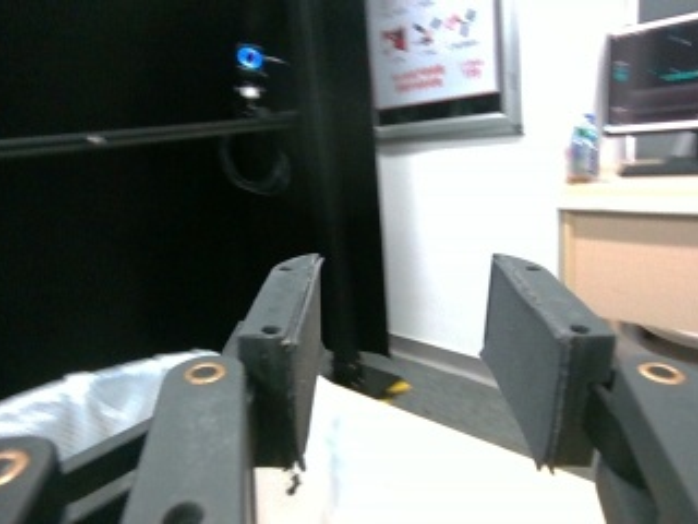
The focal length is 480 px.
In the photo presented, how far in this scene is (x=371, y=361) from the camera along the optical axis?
206.6cm

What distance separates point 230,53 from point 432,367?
4.629 ft

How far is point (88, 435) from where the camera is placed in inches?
10.79

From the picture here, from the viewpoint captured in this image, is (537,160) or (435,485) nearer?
(435,485)

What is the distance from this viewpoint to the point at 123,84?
1284mm

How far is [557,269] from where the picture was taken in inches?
59.63

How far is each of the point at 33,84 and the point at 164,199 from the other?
0.420m

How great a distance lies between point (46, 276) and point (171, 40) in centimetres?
72.9

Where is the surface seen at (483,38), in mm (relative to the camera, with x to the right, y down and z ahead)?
(411, -684, 1428)

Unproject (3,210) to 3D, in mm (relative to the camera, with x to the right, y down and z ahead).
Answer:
(-819, -122, 1146)

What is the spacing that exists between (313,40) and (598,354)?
162.3cm

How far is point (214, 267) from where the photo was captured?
1.580m

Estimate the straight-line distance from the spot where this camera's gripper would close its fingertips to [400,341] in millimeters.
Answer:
2048

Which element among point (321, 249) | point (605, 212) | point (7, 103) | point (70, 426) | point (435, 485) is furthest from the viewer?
point (321, 249)

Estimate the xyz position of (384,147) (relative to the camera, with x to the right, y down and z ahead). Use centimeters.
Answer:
(14.2, -44.6, 184.1)

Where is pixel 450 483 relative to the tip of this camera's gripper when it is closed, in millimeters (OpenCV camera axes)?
(103, 246, 423)

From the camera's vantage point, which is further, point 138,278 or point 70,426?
point 138,278

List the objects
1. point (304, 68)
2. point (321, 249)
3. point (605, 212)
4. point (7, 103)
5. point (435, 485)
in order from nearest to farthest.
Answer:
point (435, 485)
point (7, 103)
point (605, 212)
point (304, 68)
point (321, 249)

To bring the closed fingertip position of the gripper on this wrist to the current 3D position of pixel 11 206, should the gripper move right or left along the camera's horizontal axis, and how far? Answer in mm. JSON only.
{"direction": "left", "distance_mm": 818}

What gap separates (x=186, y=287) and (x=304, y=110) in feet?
2.293

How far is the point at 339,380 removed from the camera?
187.9 centimetres

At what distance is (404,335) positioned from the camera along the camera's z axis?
82.63 inches

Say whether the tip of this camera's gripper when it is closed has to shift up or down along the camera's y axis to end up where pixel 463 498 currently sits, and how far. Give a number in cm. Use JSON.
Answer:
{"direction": "down", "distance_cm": 25.2}

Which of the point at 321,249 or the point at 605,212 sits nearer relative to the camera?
the point at 605,212

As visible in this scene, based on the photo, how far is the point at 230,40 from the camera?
1.479 meters

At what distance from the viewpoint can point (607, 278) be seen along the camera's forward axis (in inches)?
56.32

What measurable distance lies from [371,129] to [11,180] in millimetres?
995
